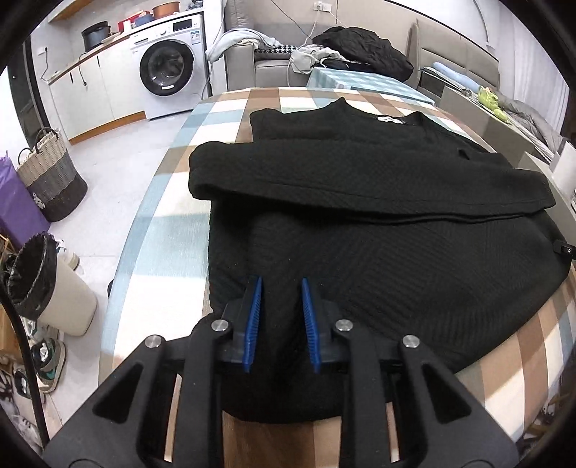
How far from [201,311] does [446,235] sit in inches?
8.03

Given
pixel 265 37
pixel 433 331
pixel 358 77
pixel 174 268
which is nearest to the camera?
pixel 433 331

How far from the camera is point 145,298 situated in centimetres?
13.4

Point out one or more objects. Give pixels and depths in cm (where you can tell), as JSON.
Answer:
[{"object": "checked tablecloth", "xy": [162, 234], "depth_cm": 17.2}, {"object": "woven basket", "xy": [50, 180]}, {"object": "lined bin", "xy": [46, 281]}, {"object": "black knitted sweater", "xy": [360, 180]}, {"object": "washing machine", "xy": [165, 68], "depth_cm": 131.4}]

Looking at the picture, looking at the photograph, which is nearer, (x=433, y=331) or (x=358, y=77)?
(x=433, y=331)

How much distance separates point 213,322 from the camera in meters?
0.074

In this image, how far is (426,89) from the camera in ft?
6.307

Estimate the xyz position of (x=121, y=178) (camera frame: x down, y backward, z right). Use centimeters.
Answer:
(-30.1, -111.3, -99.3)

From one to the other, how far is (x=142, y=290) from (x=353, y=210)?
0.549ft

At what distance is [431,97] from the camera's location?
1.823 metres

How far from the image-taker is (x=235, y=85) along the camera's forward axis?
4.505 ft

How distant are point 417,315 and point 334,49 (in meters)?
1.865

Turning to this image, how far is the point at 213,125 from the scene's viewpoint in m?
0.311

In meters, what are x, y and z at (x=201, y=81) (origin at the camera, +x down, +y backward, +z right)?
(-1.175, -1.447, -0.629)

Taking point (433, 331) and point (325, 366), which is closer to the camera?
point (325, 366)

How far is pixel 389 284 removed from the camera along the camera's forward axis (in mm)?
129

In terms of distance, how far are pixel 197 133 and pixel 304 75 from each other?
1.412 metres

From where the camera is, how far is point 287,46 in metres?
1.346
